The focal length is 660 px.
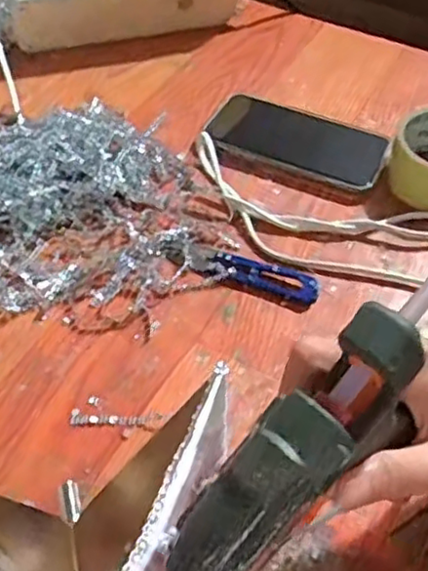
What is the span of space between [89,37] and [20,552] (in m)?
0.549

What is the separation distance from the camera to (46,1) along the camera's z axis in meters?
0.620

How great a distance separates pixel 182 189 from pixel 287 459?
350 mm

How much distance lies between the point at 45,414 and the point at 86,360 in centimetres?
4.3

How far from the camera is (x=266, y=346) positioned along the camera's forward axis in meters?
0.430

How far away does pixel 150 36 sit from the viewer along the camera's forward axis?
0.692m

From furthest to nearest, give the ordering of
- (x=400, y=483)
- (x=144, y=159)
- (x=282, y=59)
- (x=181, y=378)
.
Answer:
(x=282, y=59) > (x=144, y=159) > (x=181, y=378) > (x=400, y=483)

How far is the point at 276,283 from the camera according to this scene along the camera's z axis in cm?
46.4

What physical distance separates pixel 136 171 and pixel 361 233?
0.600 feet

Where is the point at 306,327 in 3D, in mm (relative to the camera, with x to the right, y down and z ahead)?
(62, 28, 443)

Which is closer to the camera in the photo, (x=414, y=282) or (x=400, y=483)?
(x=400, y=483)

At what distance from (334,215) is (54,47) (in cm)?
34.3

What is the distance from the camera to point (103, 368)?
16.43 inches

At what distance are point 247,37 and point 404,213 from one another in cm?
31.0

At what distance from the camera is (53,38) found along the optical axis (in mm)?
655

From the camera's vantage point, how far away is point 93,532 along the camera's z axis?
271 millimetres

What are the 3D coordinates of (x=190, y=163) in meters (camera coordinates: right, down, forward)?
(-0.020, -0.104, 0.559)

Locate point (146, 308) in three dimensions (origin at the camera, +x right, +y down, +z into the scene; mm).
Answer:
(-45, 16, 449)

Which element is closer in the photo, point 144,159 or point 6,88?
point 144,159

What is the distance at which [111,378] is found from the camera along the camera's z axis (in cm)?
41.3

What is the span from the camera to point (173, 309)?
0.450 m

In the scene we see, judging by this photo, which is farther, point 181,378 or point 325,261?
point 325,261

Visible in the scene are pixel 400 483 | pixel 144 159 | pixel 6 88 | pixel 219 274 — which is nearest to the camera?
pixel 400 483
